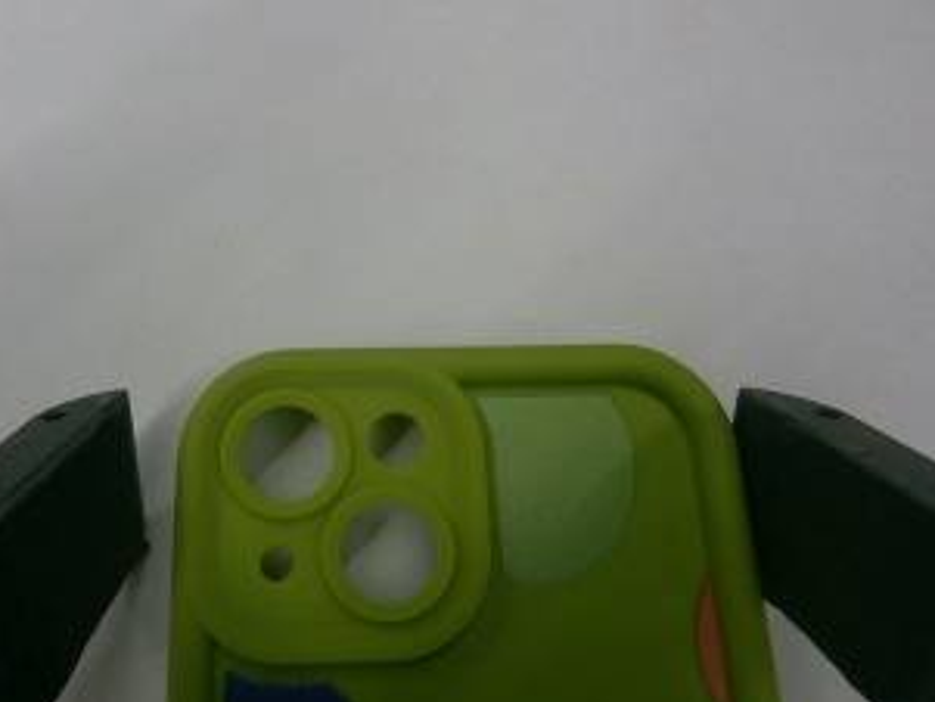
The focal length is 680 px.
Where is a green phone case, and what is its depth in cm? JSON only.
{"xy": [479, 582], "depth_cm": 8.7}
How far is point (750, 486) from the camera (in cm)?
8.4
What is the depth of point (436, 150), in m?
0.120
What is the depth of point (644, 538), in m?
0.090
